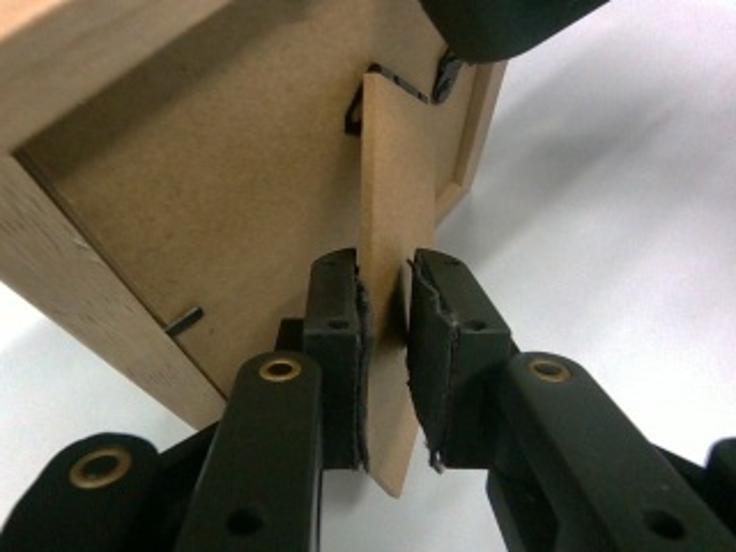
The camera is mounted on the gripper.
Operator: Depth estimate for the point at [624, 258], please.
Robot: Estimated at 0.167 m.
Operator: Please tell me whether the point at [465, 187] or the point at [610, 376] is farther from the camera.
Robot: The point at [465, 187] is the farther one.
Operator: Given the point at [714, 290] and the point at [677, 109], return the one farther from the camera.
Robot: The point at [677, 109] is more distant.
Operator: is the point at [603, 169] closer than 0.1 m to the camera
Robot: no
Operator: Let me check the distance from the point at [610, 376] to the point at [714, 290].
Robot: Just about 0.047 m.
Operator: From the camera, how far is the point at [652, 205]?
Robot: About 0.177 m.
